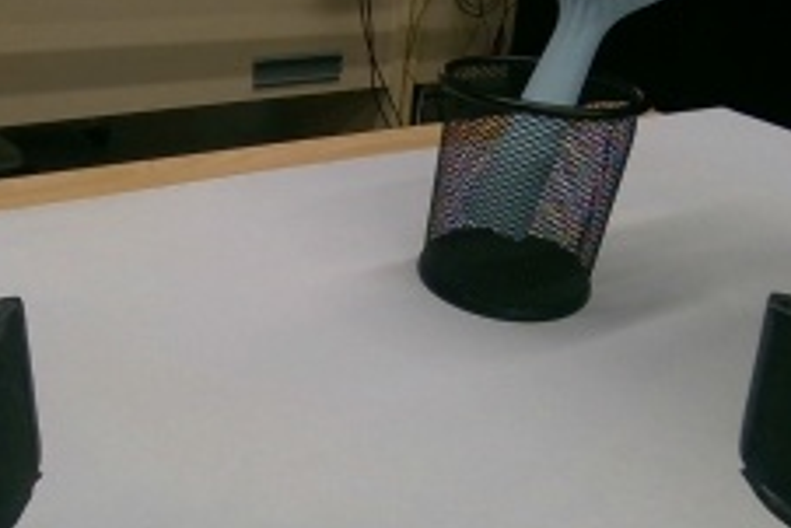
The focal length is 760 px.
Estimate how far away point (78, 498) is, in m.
0.234
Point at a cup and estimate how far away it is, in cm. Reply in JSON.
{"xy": [533, 155], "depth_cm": 30.5}
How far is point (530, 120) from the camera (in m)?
0.298
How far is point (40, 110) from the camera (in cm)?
141.0
